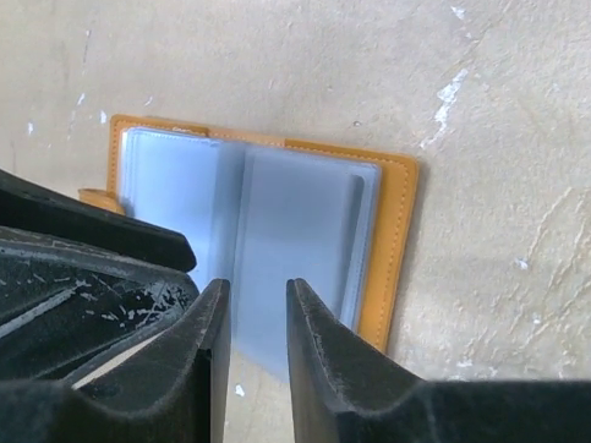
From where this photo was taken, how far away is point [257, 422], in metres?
About 0.25 m.
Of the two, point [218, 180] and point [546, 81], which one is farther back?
Point [218, 180].
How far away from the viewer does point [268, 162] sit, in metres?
About 0.22 m.
